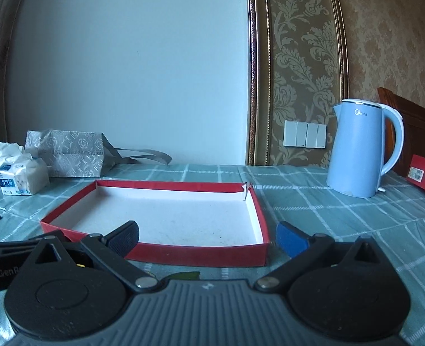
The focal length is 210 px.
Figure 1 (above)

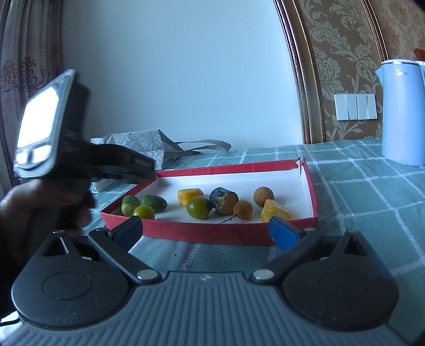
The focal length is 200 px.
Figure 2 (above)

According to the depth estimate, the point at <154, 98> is 83 cm from the camera.
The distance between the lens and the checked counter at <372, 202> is 21 cm.
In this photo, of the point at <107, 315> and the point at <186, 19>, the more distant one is the point at <186, 19>.
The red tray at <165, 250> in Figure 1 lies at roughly 21 cm from the camera.
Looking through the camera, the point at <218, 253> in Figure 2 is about 21 cm away.
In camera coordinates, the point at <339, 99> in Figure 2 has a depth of 52 cm.
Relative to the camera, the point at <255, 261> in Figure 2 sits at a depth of 19 cm.
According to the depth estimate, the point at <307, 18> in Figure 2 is 46 cm from the camera.
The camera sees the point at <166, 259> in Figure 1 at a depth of 22 cm.
